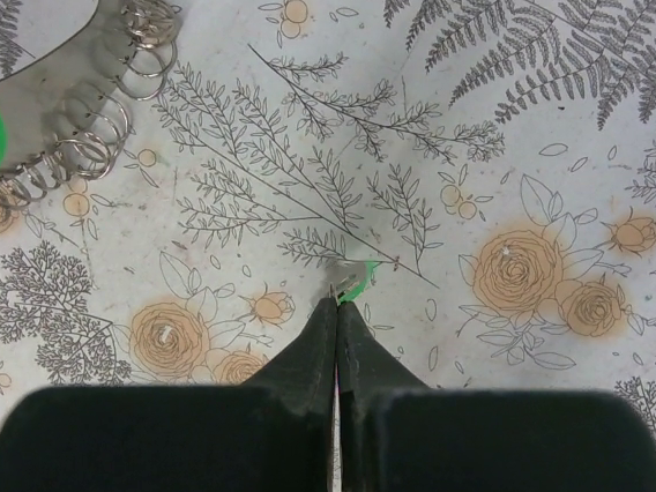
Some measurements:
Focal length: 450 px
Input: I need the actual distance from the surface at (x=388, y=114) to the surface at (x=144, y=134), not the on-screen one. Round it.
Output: ~0.11 m
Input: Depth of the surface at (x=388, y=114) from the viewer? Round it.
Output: Roughly 0.20 m from the viewpoint.
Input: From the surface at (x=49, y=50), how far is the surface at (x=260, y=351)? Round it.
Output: Approximately 0.17 m.
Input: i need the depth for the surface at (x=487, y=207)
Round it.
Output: Close to 0.20 m.
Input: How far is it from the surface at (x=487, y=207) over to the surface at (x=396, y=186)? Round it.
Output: Roughly 0.04 m.
